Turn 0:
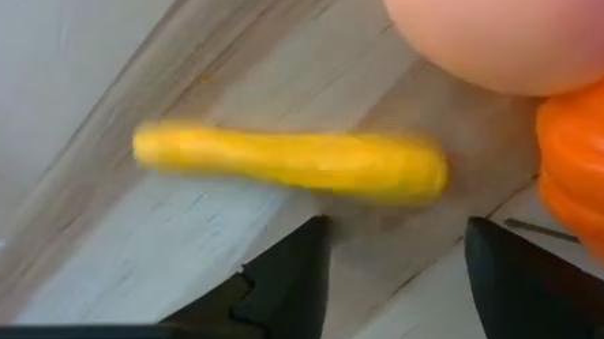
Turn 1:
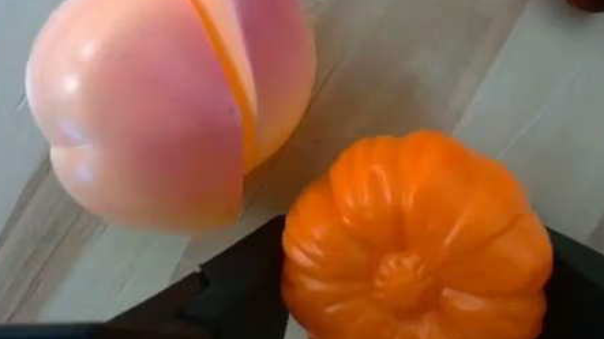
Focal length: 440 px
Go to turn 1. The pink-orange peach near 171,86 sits 7 centimeters from the camera.
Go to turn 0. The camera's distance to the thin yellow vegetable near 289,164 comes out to 10 centimeters.
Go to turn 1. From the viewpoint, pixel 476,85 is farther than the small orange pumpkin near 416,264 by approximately 3 centimeters.
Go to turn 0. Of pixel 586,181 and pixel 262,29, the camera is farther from pixel 262,29.
